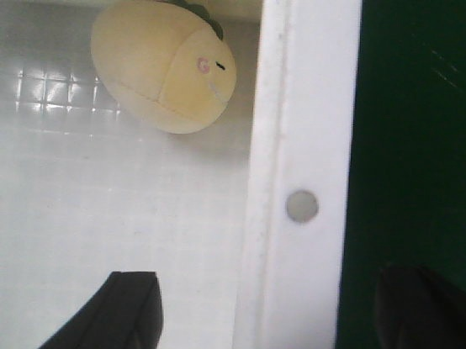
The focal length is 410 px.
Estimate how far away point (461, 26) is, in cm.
30.6
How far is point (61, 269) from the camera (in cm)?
28.0
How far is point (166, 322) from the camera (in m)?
0.285
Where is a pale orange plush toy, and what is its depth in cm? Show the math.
Location: (163, 59)
Edge pixels: (95, 66), (235, 66)
Span in the image = 235 − 95 = 140 px
Physical span ≈ 7.8 cm
Distance from the camera = focal length × physical span ÷ span in the image = 410 × 7.8 ÷ 140 = 22.8 cm
